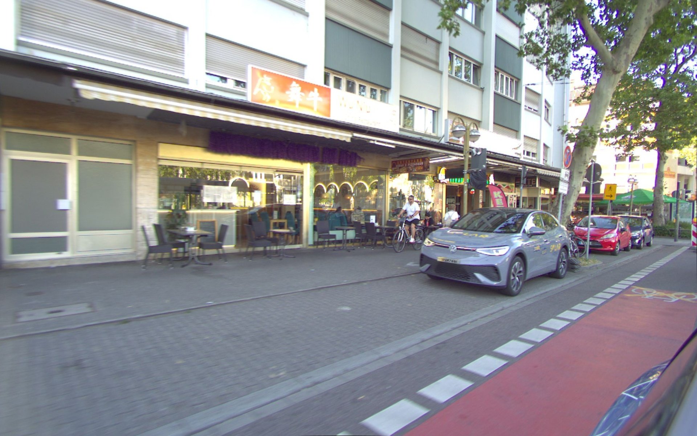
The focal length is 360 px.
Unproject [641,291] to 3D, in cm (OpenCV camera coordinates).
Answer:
(586, 146, 709)

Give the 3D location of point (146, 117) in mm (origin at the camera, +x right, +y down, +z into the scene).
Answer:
(-4626, -2162, 8449)

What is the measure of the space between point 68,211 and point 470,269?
27.3 ft

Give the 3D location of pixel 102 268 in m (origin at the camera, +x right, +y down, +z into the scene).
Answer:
(-4.80, 1.05, 7.17)

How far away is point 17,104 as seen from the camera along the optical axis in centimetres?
701

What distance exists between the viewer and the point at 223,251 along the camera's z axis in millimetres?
9728

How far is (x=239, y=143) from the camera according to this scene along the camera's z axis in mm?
9703

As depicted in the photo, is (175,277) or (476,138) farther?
(476,138)

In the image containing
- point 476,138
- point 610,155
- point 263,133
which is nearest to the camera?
point 263,133

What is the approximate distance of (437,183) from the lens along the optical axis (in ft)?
51.9

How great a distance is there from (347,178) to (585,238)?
381 inches

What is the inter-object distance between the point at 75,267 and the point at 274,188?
1065 cm

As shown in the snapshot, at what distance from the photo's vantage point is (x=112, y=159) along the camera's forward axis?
8.16 meters

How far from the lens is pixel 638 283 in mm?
7904

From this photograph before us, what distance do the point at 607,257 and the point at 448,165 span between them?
22.4ft

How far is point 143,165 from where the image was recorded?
332 inches

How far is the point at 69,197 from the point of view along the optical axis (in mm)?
7681

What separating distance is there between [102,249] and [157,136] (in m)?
2.77

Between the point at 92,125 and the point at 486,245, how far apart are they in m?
8.41

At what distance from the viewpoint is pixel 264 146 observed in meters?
10.2

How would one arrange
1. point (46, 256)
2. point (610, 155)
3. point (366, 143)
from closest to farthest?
point (46, 256), point (366, 143), point (610, 155)

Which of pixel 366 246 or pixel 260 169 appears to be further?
pixel 366 246

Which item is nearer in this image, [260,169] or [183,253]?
[183,253]
